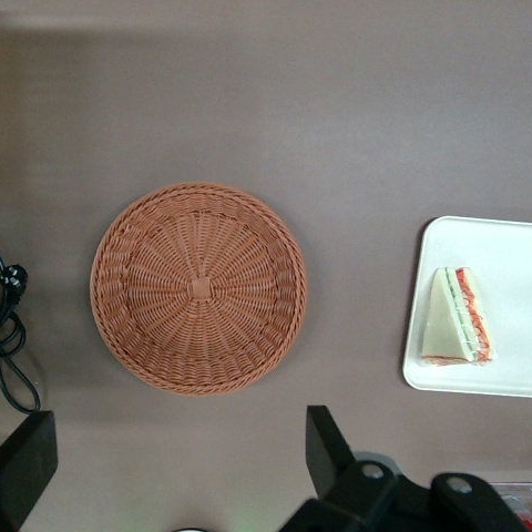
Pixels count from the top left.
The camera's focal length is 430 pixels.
To reach the horizontal middle of the picture, the plastic-wrapped triangular white-bread sandwich must slide left.
Since the plastic-wrapped triangular white-bread sandwich won't move, the basket at pixel 201,285 must go to the right in the image to meet it.
